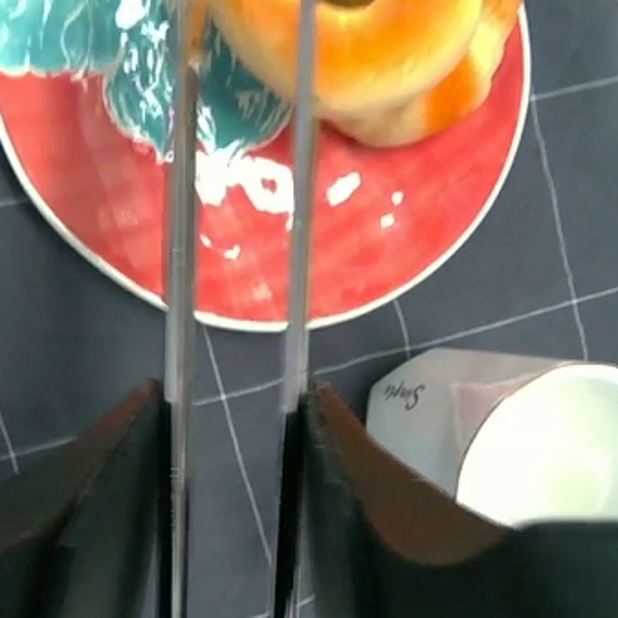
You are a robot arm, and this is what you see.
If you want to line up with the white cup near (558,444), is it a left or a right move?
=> right
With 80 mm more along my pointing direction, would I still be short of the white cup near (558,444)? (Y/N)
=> N
